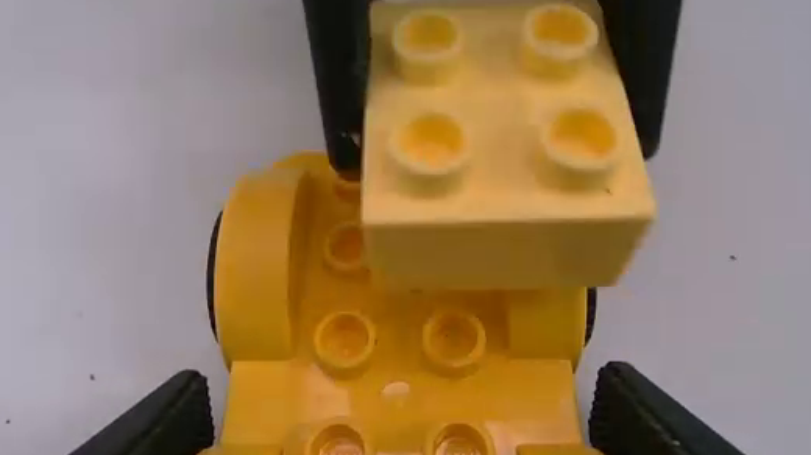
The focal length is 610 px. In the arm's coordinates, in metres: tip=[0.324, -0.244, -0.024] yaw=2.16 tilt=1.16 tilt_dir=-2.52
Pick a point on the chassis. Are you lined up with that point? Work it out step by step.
Chassis: pixel (396, 393)
Spot straight below the gripper: (401, 401)
Gap right in the image ≈ 0.000 m
Gap up in the image ≈ -0.002 m
Image right, in the arm's axes = (cos(yaw), sin(yaw)) = (cos(2.16), sin(2.16)) = (-0.556, 0.831)
Image up, in the arm's axes = (-sin(yaw), cos(yaw)) = (-0.831, -0.556)
Move = gap right · image right + gap up · image up = 0.000 · (-0.556, 0.831) + (-0.002) · (-0.831, -0.556) = (0.002, 0.001) m
Goal = tip + move = (0.324, -0.244) + (0.002, 0.001) = (0.326, -0.243) m
Distance to move = √(0.002² + 0.001²) = 0.002 m
Lined up (within 0.02 m)? 0.002 < 0.02, so yes
